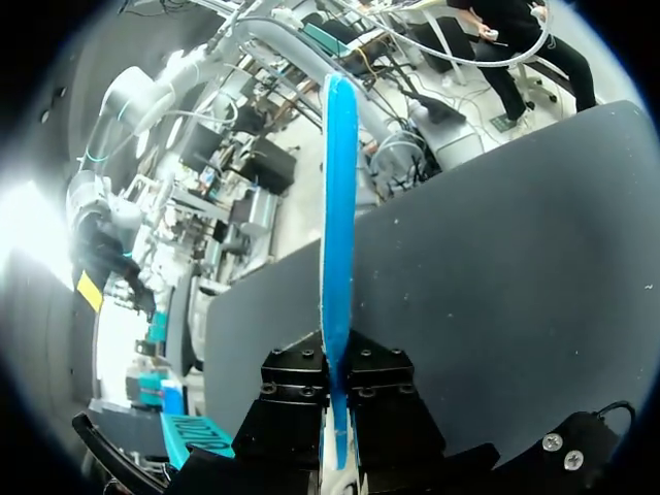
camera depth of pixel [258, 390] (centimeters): 30.9
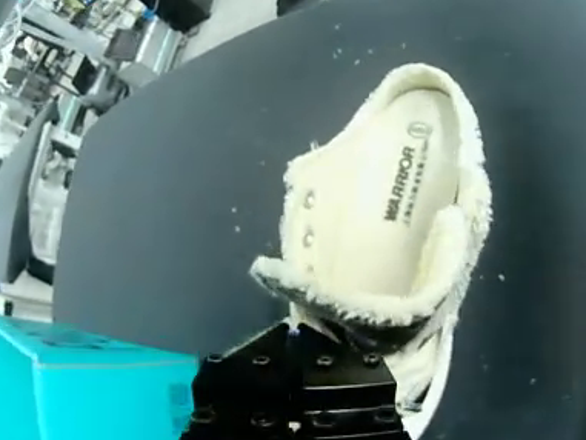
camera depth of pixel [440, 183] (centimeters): 18.3
